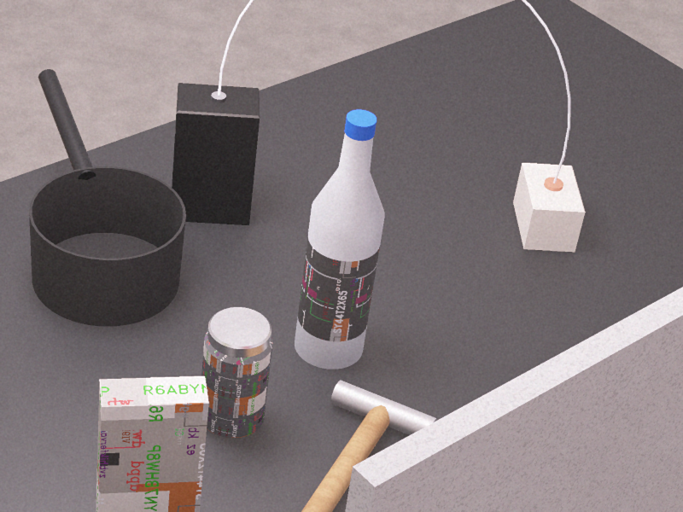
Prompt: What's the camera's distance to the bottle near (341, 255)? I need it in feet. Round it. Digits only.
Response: 5

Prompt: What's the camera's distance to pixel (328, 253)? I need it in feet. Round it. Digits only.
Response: 5

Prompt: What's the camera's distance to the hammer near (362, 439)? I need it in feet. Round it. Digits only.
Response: 5

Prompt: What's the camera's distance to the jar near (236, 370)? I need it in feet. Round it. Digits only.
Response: 5

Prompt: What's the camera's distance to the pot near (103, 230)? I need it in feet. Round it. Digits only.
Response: 6

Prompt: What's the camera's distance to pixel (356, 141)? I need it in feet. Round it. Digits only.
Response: 5

